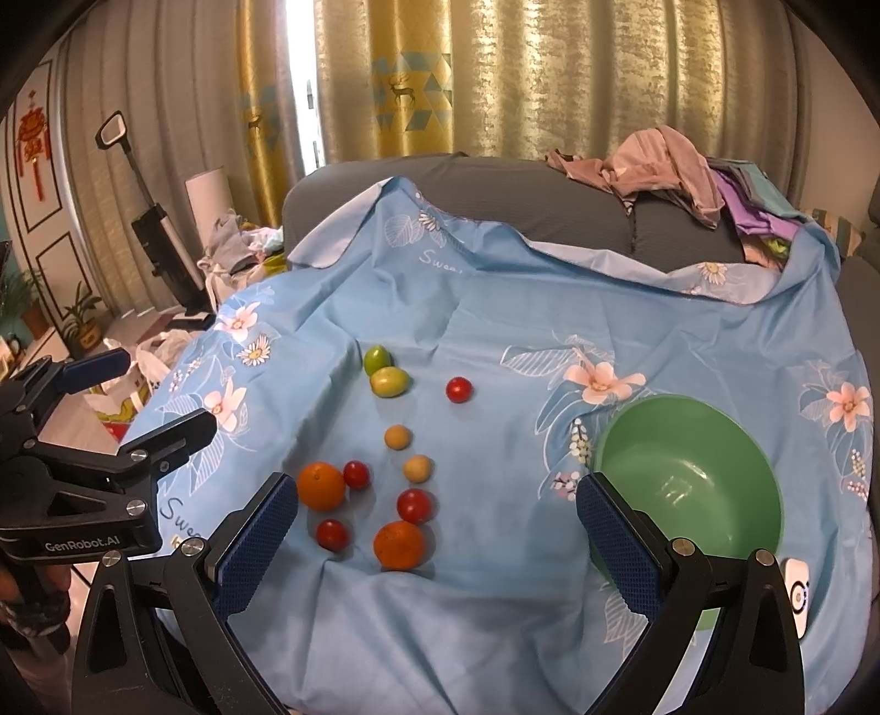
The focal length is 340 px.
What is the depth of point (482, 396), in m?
0.391
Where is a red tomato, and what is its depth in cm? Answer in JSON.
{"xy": [413, 502], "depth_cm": 27.5}
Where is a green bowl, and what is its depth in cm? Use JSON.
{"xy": [674, 455], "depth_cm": 28.9}
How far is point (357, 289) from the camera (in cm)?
57.3
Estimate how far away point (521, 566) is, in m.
0.236
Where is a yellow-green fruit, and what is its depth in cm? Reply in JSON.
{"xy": [389, 380], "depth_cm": 38.2}
